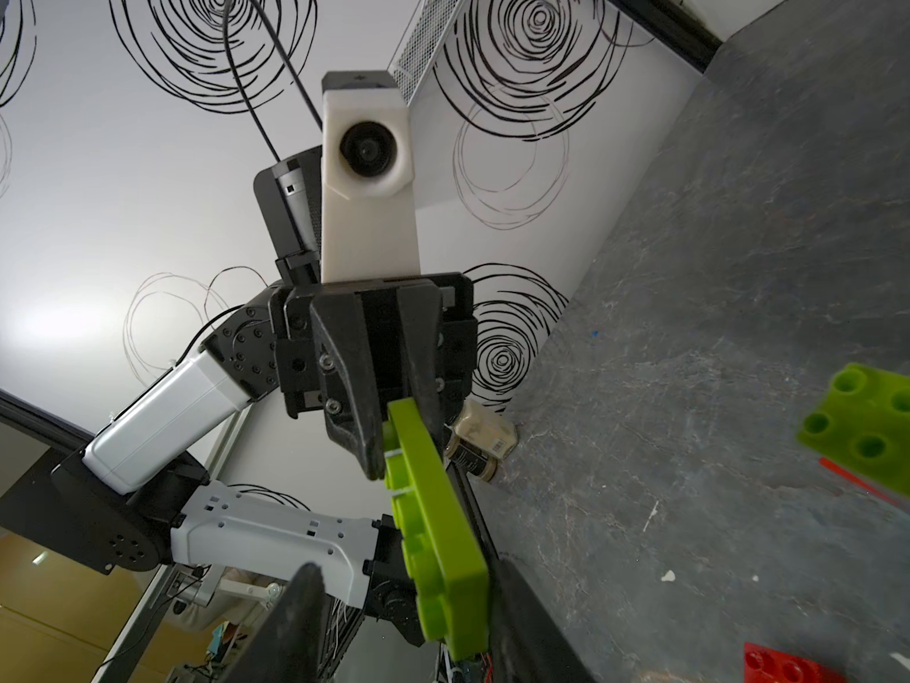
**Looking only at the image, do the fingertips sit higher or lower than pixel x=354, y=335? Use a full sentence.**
The fingertips are lower in the image.

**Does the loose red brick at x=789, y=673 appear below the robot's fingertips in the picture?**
Yes.

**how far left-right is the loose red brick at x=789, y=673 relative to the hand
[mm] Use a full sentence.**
The TCP must translate sideways to align with the loose red brick at x=789, y=673, by 181 mm to the right.

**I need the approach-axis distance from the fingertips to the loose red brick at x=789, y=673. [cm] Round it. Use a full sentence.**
The axial distance from the jaws to the loose red brick at x=789, y=673 is 4 cm.

